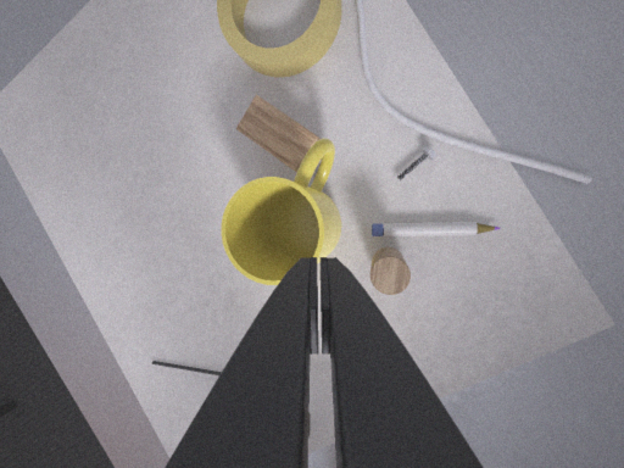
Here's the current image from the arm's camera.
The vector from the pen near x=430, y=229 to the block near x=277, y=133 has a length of 14 cm.
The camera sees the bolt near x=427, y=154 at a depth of 24 cm.
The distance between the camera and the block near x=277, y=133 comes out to 24 cm.
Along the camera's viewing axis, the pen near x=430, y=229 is 24 cm out.
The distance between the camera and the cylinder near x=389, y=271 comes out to 21 cm.
